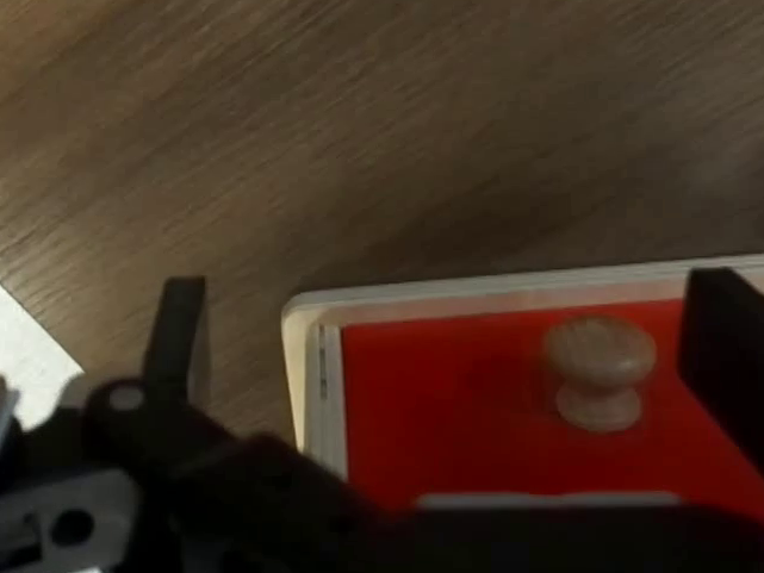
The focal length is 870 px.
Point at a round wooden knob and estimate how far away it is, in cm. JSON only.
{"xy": [600, 347], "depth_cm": 18.5}
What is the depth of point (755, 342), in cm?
13.3
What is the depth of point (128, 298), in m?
0.260
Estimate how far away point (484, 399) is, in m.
0.197
